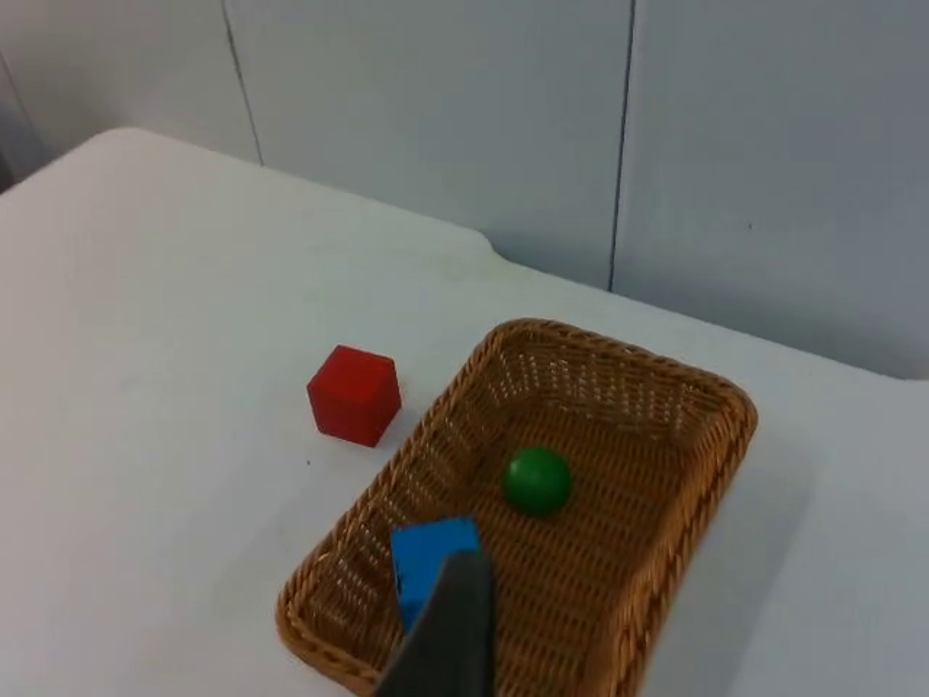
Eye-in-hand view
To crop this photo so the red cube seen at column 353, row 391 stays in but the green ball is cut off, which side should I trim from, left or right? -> right
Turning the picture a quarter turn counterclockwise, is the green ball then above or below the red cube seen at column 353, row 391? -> above
